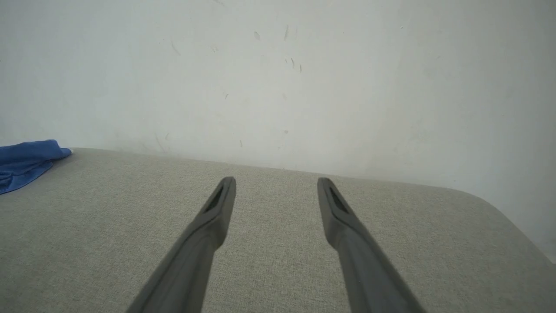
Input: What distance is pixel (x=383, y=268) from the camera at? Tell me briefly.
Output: Pixel (x=383, y=268) sits 6 cm from the camera.
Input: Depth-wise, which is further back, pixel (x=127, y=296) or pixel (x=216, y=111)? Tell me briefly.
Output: When pixel (x=127, y=296) and pixel (x=216, y=111) are compared by camera distance, the farther is pixel (x=216, y=111).
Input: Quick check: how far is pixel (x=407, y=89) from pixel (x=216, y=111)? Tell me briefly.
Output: distance from pixel (x=407, y=89) to pixel (x=216, y=111) is roughly 44 cm
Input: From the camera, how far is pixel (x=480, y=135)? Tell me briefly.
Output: The distance from the camera to pixel (x=480, y=135) is 45 cm.
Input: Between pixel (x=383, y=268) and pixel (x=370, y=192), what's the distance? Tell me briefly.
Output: Pixel (x=383, y=268) and pixel (x=370, y=192) sit about 37 cm from each other.
